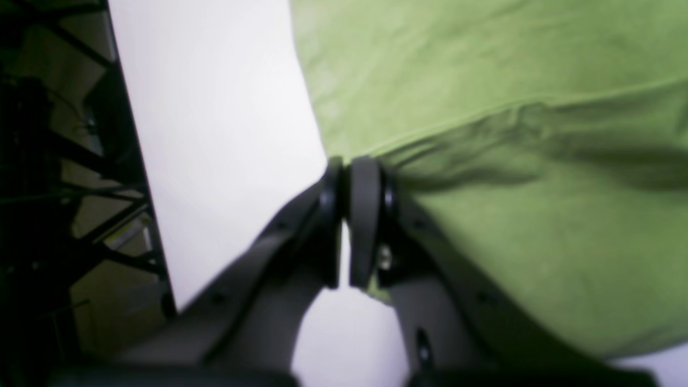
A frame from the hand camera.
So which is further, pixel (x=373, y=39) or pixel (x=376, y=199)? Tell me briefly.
I'd go with pixel (x=373, y=39).
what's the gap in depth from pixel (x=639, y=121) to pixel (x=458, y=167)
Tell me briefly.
By about 0.039 metres.
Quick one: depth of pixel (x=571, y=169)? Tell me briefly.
I'd say 0.129 metres.
